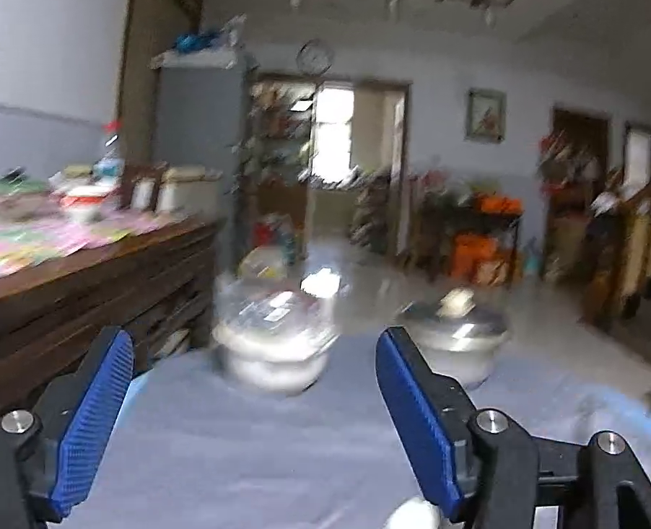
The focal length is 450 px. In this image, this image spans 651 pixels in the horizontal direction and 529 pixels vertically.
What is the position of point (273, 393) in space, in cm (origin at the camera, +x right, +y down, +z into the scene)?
(-7.1, 18.9, 62.4)

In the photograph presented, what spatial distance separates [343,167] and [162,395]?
15.669 feet

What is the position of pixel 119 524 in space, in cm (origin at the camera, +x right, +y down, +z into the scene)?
(-17.0, 24.0, 31.6)

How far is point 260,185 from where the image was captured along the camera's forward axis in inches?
191.41

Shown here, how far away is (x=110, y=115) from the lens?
7.626 ft

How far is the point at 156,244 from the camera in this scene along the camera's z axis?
0.706m

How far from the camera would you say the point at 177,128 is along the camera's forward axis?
9.764 ft

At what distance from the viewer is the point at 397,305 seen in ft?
11.130

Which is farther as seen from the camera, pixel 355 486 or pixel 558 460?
pixel 355 486

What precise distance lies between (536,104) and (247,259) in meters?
4.040

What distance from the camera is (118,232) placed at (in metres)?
0.640

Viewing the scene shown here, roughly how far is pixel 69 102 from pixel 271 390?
1984mm

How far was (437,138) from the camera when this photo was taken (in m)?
4.774

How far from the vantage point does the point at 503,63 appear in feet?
14.975

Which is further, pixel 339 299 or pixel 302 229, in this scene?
pixel 302 229

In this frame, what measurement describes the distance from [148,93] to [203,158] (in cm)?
63.9

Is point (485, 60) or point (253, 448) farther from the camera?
point (485, 60)

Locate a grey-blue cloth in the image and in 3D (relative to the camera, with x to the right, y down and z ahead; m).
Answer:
[252, 446], at (-0.078, 0.215, 0.486)
